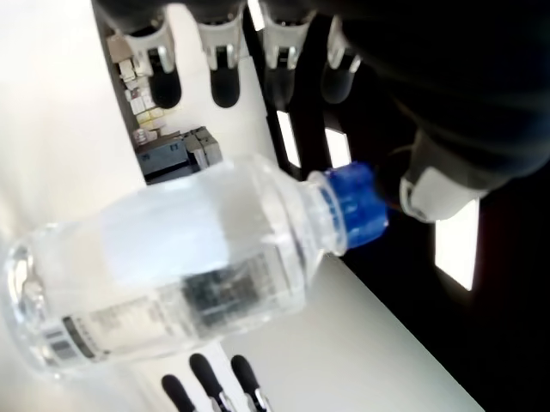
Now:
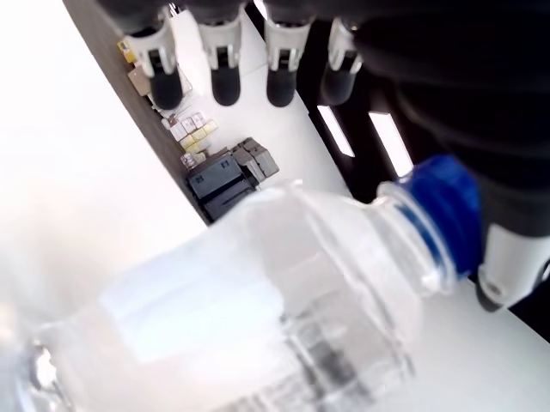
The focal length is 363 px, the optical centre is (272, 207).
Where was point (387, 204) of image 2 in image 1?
[312, 185]
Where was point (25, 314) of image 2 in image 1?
[20, 221]
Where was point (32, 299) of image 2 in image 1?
[26, 211]
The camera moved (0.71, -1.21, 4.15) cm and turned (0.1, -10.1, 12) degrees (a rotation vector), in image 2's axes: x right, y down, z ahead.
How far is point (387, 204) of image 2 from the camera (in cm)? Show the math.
Same point in image 1: (312, 185)
Lens distortion: small
With the camera's turn undone = (312, 185) rotated by (-0.1, 10.1, -12) degrees = (373, 170)
Shift in y = 170 - 204 = -34 px
Pixels from centre = 170 - 207 = -37 px
Depth = (focal length * move down - pixels from centre * move ahead) / shift = (363 * (-1.21) - (-37) * 4.15) / (-34) = (-439.23 - (-153.55)) / (-34) = -285.68 / (-34) = 8.4 cm
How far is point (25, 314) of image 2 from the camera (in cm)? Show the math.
Same point in image 1: (20, 221)
Lens distortion: too large to triangulate
Depth: about 9.8 cm
